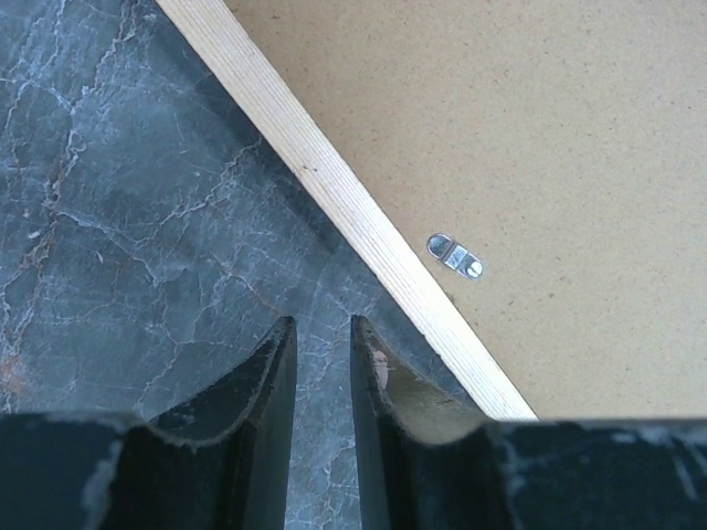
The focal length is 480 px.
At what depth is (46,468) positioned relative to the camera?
0.030 meters

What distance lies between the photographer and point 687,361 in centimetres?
19.4

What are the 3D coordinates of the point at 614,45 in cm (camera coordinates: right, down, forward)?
(8.5, -7.1, 15.9)

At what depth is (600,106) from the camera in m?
0.163

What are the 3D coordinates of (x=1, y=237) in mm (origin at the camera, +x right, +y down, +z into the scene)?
(-116, -9, 150)

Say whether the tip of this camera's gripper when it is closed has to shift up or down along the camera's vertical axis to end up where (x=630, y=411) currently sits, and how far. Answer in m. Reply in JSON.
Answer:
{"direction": "down", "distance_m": 0.039}

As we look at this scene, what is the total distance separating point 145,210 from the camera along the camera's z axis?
15.6cm

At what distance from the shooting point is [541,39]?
155 millimetres

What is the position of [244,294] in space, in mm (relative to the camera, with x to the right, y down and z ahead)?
(-39, 10, 169)

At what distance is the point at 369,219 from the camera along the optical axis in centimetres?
15.2

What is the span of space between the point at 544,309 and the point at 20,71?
191 mm

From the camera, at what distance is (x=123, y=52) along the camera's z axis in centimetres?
14.4

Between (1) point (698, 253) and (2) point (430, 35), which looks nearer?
(2) point (430, 35)

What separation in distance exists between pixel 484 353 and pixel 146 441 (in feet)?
0.494

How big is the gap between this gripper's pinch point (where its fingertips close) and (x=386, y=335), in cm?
4.1

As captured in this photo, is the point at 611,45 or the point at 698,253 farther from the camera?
the point at 698,253

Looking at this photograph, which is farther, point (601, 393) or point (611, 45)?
point (601, 393)

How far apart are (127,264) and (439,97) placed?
118 mm

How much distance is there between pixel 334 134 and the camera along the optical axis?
0.496 ft

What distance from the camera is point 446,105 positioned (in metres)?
0.155

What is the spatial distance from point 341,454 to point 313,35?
154 mm

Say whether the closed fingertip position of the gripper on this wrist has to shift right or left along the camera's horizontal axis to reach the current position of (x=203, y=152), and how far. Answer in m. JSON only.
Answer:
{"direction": "left", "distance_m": 0.040}

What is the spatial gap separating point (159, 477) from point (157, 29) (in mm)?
146

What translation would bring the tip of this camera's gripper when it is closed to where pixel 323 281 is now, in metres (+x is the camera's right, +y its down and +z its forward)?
(-0.001, -0.013, 0.024)

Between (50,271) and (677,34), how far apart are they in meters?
0.223
